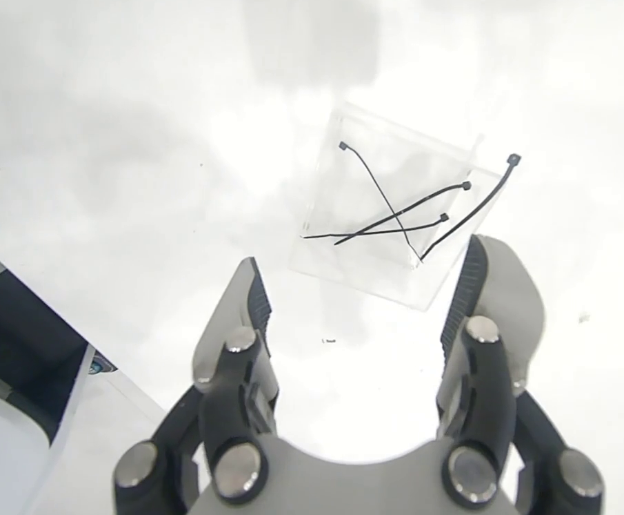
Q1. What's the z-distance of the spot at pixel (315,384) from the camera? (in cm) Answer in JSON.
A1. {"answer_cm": 30.1}

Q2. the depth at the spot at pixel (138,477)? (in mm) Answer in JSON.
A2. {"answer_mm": 74}

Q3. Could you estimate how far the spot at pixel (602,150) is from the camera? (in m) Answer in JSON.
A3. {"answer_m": 0.156}

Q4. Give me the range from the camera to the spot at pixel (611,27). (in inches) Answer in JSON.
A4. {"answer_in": 5.1}

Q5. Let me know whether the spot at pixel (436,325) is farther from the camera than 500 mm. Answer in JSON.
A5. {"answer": false}

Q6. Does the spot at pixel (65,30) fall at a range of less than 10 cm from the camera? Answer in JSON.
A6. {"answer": false}

